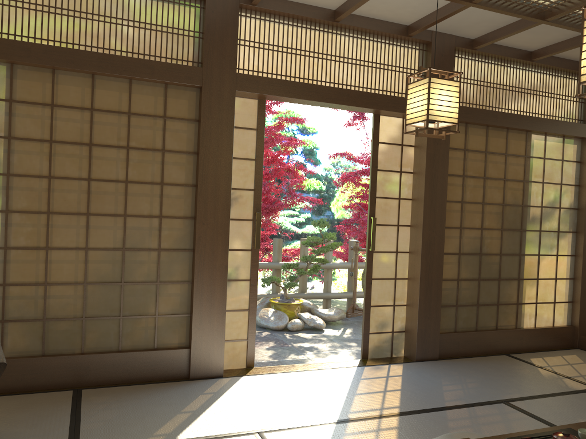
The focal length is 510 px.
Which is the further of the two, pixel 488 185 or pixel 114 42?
pixel 488 185

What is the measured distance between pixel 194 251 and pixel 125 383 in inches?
42.6

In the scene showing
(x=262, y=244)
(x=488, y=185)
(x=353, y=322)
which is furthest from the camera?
(x=262, y=244)

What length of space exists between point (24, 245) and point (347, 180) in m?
7.14

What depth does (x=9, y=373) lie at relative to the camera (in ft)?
11.3

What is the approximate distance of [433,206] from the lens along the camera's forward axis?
15.2ft

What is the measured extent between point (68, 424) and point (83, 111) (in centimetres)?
207

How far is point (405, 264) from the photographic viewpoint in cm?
478

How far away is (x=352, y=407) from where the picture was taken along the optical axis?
3446 millimetres

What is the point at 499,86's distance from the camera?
498 centimetres

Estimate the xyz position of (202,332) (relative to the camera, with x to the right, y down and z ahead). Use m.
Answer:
(-0.69, 0.87, 3.88)

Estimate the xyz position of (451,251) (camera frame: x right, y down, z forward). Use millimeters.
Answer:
(1506, 308, 4831)

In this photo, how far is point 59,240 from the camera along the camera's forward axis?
3.57 m

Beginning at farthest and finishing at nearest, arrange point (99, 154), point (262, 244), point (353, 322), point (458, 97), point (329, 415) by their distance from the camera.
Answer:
point (262, 244) > point (353, 322) > point (99, 154) > point (329, 415) > point (458, 97)

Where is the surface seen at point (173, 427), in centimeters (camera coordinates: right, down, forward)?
(-71, 123, 301)

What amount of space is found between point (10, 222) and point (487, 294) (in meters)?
4.21

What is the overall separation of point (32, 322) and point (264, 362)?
2.06 metres

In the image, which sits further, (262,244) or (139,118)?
(262,244)

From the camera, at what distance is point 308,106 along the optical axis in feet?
35.9

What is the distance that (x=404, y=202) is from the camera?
475 cm

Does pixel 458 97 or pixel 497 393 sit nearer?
pixel 458 97

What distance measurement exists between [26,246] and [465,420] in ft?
10.4

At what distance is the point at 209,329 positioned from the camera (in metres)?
3.90
